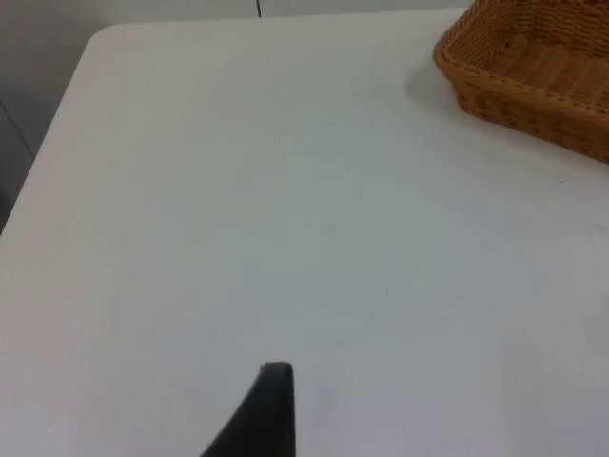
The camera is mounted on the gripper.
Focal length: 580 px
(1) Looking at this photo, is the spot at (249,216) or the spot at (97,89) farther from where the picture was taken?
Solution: The spot at (97,89)
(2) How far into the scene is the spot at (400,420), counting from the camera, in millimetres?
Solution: 401 mm
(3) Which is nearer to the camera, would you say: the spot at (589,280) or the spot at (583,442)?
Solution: The spot at (583,442)
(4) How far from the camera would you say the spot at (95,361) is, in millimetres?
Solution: 442 mm
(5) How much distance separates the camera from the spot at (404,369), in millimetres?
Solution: 426 mm
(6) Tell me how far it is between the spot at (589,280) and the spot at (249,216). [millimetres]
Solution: 289 mm
